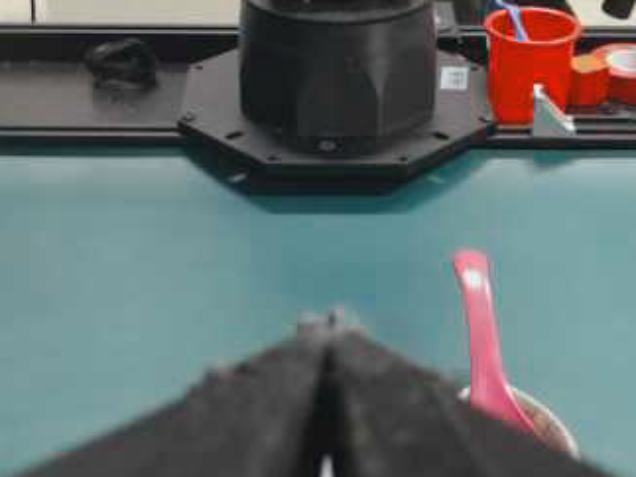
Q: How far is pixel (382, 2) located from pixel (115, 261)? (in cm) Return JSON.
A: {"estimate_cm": 21.7}
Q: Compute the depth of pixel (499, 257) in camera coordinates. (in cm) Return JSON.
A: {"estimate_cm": 70.1}
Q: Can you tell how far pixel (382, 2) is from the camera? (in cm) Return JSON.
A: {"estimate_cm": 74.3}
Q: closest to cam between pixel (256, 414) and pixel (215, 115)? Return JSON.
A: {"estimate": "pixel (256, 414)"}
